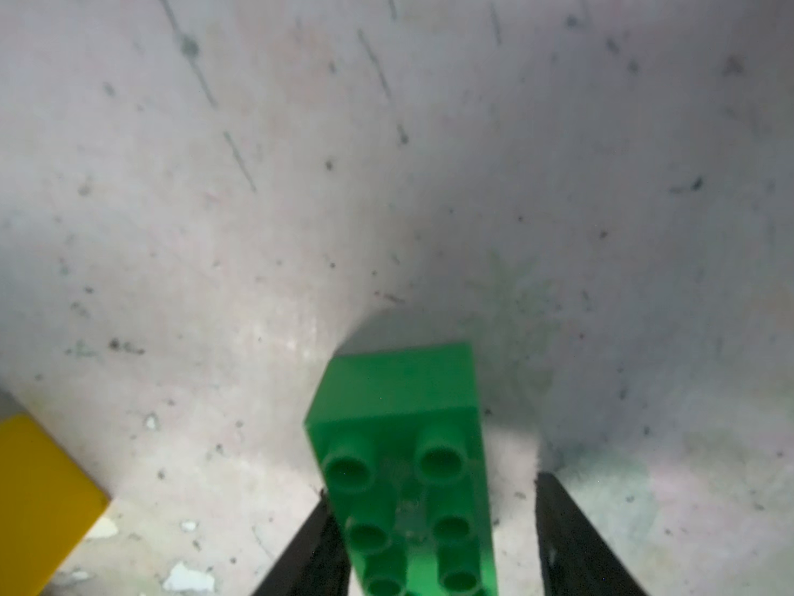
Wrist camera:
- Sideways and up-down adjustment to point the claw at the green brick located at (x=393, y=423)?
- Left by 8 mm; up by 37 mm
